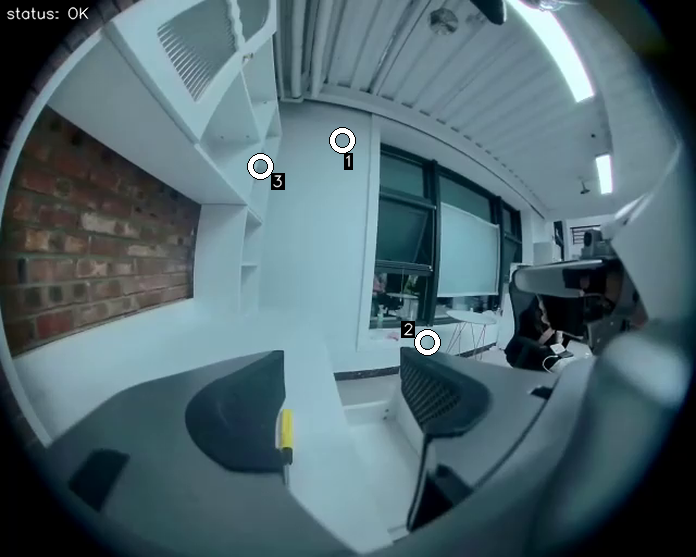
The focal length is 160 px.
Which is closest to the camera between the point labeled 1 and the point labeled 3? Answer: point labeled 3
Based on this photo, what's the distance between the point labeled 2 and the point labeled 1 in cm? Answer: 209
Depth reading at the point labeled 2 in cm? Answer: 149
